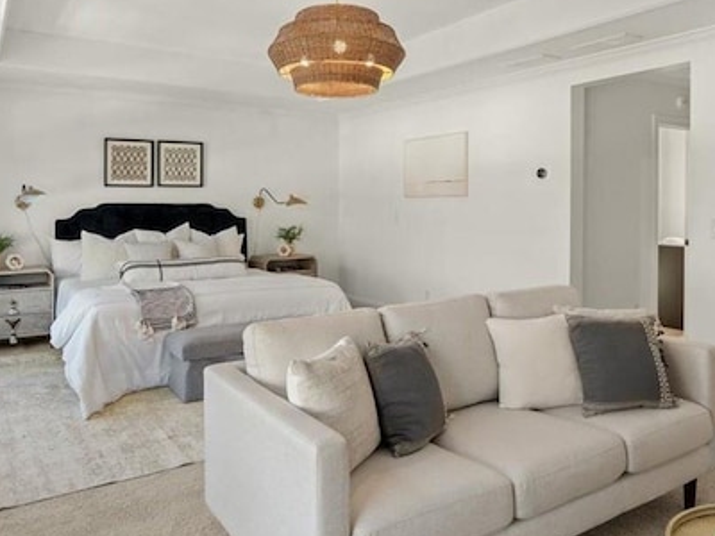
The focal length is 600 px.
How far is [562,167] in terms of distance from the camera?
4828mm

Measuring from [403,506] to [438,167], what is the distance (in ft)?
14.9

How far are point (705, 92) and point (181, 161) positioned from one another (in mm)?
4749

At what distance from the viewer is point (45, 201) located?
5596mm

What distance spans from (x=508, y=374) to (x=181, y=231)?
4232 mm

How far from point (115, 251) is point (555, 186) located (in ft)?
12.6

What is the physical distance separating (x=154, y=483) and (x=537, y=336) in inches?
74.2

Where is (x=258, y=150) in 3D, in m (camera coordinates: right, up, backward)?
(-1.15, 1.36, -6.78)

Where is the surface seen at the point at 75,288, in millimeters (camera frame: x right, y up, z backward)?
(-2323, -163, -4825)

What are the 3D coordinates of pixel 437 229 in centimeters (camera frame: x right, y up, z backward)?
(79, 40, -605)

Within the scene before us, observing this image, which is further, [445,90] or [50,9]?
[445,90]

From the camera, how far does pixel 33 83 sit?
5.30 meters

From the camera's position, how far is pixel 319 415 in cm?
192

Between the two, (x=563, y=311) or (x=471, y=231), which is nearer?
(x=563, y=311)

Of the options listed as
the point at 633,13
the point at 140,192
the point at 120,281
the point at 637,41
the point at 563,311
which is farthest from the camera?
the point at 140,192

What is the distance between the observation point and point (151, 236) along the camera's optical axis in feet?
18.9

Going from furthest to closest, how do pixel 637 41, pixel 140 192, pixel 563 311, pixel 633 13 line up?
pixel 140 192 → pixel 637 41 → pixel 633 13 → pixel 563 311

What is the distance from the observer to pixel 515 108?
16.9 feet

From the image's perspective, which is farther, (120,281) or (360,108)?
(360,108)

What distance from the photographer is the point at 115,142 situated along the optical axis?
5.87m

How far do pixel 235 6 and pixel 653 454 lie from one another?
3.66 metres

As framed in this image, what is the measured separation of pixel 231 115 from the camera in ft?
21.5

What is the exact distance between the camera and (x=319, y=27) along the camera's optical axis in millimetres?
2775
